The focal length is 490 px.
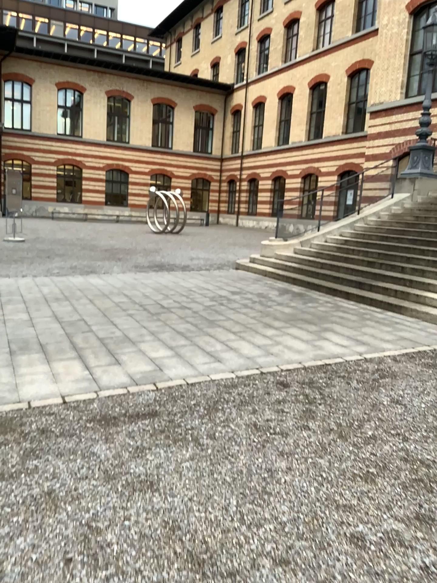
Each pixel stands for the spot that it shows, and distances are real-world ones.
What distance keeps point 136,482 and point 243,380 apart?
5.81ft

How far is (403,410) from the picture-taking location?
367cm

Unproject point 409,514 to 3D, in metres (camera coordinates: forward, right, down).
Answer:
(2.42, 0.95, 1.14)

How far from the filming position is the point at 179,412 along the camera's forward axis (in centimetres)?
356

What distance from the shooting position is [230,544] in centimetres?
216

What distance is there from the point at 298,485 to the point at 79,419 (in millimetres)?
1597

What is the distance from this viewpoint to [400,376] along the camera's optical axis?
4426 millimetres

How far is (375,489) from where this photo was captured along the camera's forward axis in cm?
263

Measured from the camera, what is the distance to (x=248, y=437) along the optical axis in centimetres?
319

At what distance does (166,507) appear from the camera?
2.41m

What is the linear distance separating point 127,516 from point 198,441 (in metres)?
0.85

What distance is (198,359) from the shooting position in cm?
466

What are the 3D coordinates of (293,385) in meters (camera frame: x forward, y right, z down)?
(4.18, 0.65, 0.86)

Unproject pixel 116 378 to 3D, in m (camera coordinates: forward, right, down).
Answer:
(4.13, -0.86, 0.79)

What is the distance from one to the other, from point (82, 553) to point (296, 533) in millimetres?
957

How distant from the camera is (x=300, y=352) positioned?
4.97 metres
